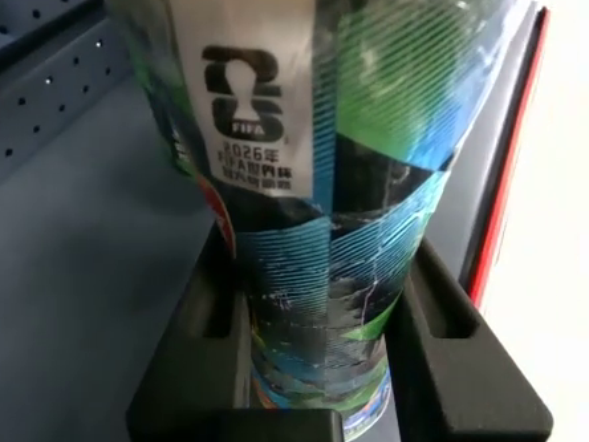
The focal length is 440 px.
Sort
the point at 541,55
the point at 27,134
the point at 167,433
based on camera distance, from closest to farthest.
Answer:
the point at 167,433 → the point at 27,134 → the point at 541,55

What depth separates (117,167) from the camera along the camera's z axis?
30.3 cm

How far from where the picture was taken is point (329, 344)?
0.090m

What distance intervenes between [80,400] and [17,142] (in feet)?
0.584

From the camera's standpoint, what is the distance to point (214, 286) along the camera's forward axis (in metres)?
0.087

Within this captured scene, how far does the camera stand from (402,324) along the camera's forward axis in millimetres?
86

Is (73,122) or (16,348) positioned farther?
(73,122)

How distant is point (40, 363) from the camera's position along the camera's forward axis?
22.2 centimetres

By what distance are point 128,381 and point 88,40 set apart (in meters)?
0.241

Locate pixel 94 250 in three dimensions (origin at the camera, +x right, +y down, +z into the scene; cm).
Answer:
(-12.4, 1.8, 26.4)

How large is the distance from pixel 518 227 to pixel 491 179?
0.041m

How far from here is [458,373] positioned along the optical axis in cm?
7.0

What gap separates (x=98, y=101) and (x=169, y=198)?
11.8 centimetres

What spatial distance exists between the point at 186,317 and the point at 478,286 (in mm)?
223

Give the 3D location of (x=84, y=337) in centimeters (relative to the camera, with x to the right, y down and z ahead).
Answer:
(-11.5, 6.4, 23.2)

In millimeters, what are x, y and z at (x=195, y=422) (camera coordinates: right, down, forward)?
(-14, 29, 62)

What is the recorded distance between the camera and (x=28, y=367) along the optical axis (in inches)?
8.70

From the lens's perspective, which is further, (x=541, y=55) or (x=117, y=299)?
(x=541, y=55)

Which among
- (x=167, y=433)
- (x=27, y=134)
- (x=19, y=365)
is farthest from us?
(x=27, y=134)

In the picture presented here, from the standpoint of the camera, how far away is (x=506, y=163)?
323mm

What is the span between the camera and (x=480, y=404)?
65mm

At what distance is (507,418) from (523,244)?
0.279 metres

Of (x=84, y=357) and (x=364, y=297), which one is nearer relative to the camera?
(x=364, y=297)
